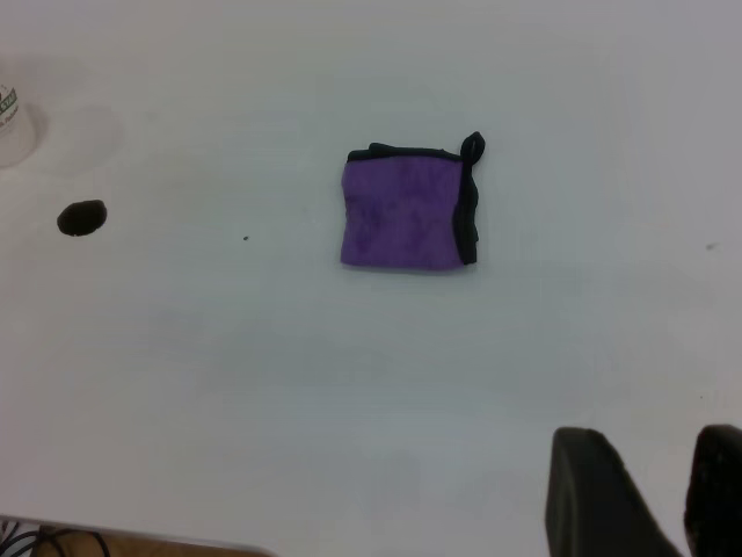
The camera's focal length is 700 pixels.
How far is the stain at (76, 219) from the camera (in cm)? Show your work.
True size ≈ 4.4 cm
Edges: (56, 223), (107, 214)
Apparent size = √((107 - 56)² + (223 - 214)²) = 52 px
Depth = focal length · true size / apparent size = 700 · 4.4 / 52 = 59.2 cm
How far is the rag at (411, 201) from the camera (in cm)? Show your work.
True size ≈ 11.2 cm
Edges: (344, 201), (478, 201)
Apparent size = 478 - 344 = 134 px
Depth = focal length · true size / apparent size = 700 · 11.2 / 134 = 58.5 cm
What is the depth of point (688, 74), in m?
0.647
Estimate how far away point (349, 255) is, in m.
0.571
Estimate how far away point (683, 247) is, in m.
0.552
